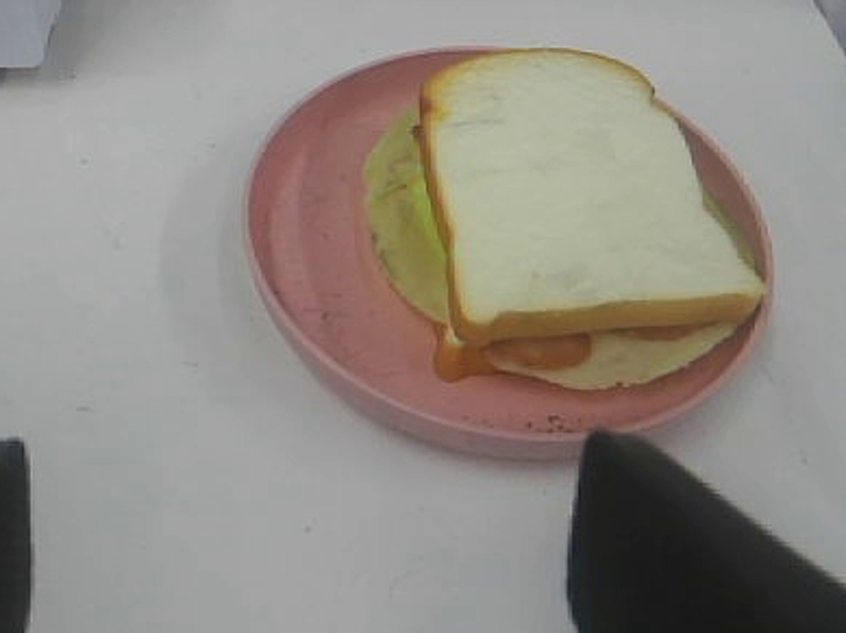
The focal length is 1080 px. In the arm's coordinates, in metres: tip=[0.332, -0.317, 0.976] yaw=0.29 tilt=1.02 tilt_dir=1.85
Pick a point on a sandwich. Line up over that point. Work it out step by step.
Sandwich: at (577, 209)
Where the gripper would land: below the image
Gap right in the image ≈ 0.114 m
Gap up in the image ≈ 0.208 m
Image right, in the arm's axes = (cos(yaw), sin(yaw)) = (cos(0.29), sin(0.29)) = (0.958, 0.286)
Image up, in the arm's axes = (-sin(yaw), cos(yaw)) = (-0.286, 0.958)
Move = gap right * image right + gap up * image up = 0.114 * (0.958, 0.286) + 0.208 * (-0.286, 0.958) = (0.050, 0.232) m
Goal = tip + move = (0.332, -0.317) + (0.050, 0.232) = (0.382, -0.085) m
Length of the move = sqrt(0.050^2 + 0.232^2) = 0.237 m
Already lined up (within 0.02 m)? 0.237 >= 0.02, so no
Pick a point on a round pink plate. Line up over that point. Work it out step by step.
Round pink plate: at (325, 262)
Where the gripper would land: below the image
Gap right in the image ≈ 0.022 m
Gap up in the image ≈ 0.220 m
Image right, in the arm's axes = (cos(yaw), sin(yaw)) = (cos(0.29), sin(0.29)) = (0.958, 0.286)
Image up, in the arm's axes = (-sin(yaw), cos(yaw)) = (-0.286, 0.958)
Move = gap right * image right + gap up * image up = 0.022 * (0.958, 0.286) + 0.220 * (-0.286, 0.958) = (-0.042, 0.217) m
Goal = tip + move = (0.332, -0.317) + (-0.042, 0.217) = (0.290, -0.100) m
Length of the move = sqrt((-0.042)^2 + 0.217^2) = 0.221 m
Already lined up (within 0.02 m)? 0.221 >= 0.02, so no
